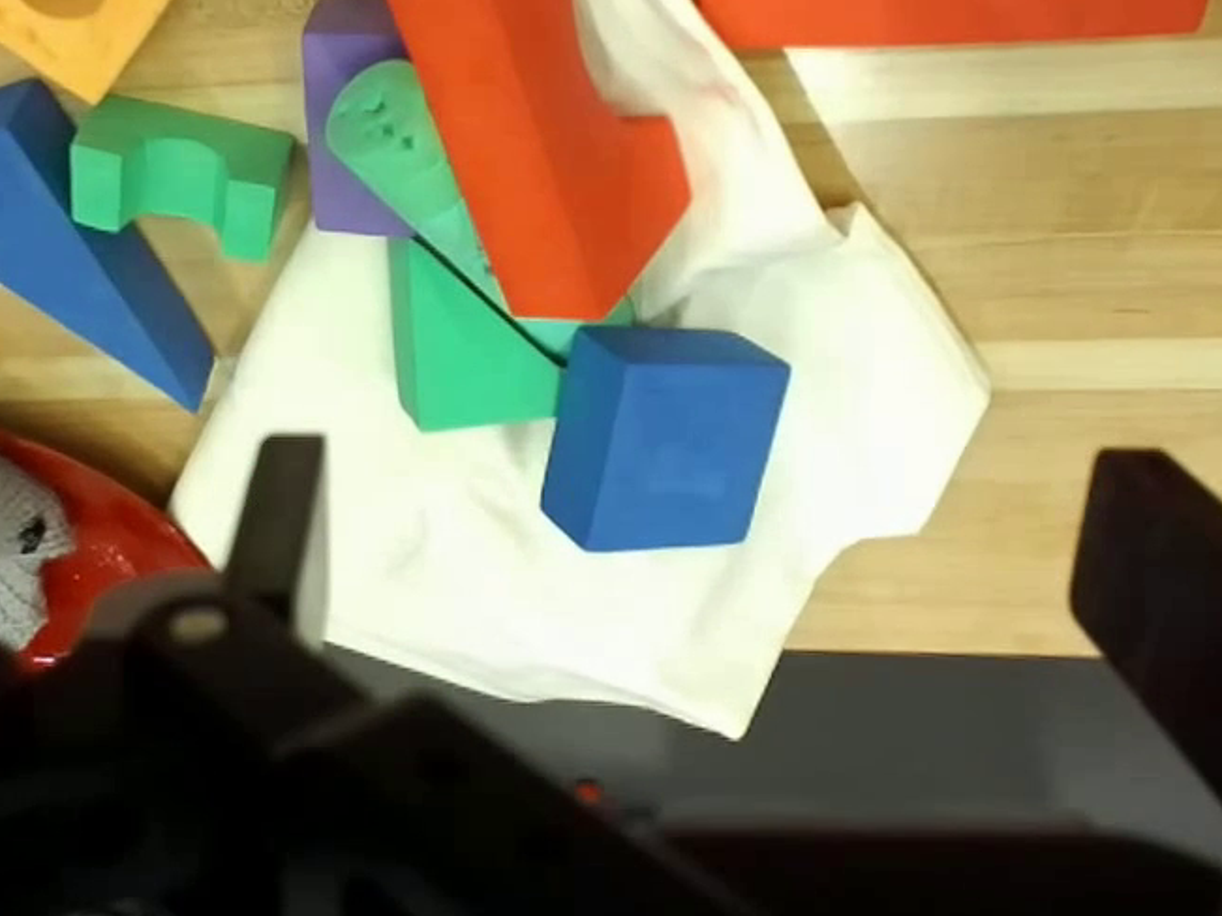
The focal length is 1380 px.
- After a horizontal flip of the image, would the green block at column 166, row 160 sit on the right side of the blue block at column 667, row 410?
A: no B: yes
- B
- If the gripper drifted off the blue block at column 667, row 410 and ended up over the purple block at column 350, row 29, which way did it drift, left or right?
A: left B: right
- A
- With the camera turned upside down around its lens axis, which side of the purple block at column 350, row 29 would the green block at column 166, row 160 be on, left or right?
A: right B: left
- A
